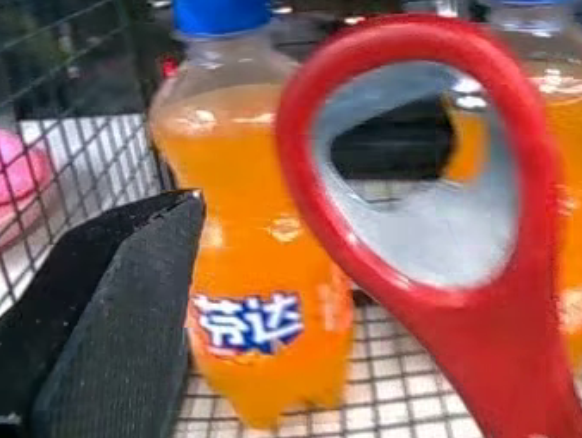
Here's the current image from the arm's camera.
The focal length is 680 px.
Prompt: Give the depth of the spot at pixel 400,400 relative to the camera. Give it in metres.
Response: 0.268 metres

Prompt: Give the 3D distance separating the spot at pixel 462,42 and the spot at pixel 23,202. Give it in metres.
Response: 0.413 metres

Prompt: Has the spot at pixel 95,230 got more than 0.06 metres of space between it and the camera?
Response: yes

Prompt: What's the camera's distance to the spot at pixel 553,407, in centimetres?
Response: 12.3 centimetres

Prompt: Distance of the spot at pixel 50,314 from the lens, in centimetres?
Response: 6.9 centimetres

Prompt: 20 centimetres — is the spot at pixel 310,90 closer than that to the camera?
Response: yes

